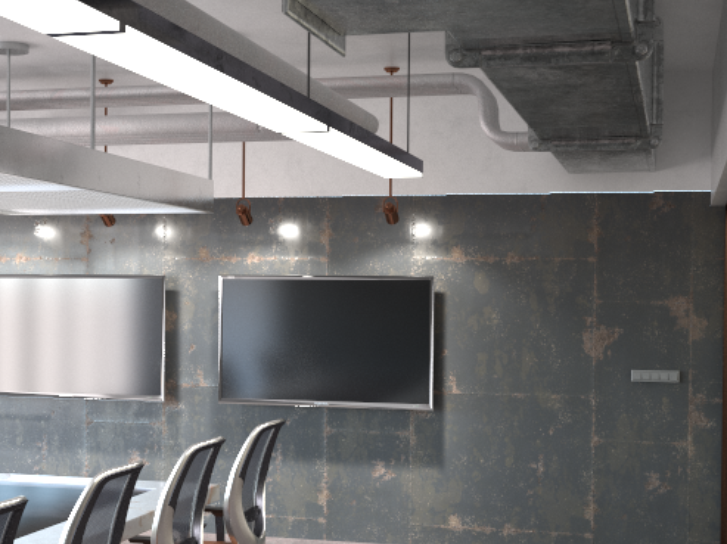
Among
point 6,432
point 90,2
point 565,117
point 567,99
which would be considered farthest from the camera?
point 6,432

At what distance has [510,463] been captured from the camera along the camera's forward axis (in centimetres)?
930

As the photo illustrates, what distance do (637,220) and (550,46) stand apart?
15.5ft

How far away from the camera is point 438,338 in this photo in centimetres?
943

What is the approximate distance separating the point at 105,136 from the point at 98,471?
3.05 meters

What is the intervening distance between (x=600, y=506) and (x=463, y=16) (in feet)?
18.8

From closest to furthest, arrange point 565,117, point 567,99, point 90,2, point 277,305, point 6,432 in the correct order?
1. point 90,2
2. point 567,99
3. point 565,117
4. point 277,305
5. point 6,432

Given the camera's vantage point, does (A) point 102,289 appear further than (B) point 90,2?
Yes

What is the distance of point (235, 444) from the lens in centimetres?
977

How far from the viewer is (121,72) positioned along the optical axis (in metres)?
9.11

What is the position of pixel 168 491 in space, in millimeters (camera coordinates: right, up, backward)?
(-842, -951, -5592)

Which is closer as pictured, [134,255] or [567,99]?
[567,99]

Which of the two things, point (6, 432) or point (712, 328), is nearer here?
point (712, 328)

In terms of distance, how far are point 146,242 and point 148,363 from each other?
93 cm

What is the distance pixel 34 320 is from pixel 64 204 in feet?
9.46

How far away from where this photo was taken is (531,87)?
5.52 m

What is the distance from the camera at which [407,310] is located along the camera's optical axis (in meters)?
9.36

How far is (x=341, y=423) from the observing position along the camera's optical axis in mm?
9582

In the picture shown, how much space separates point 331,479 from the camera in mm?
9594

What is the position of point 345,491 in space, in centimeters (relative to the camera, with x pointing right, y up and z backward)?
(-13, -162, -957)

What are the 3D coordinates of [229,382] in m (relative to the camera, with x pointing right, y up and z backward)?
(-1.00, -0.82, -9.66)

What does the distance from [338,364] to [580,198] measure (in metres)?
2.08

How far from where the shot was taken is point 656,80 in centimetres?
718
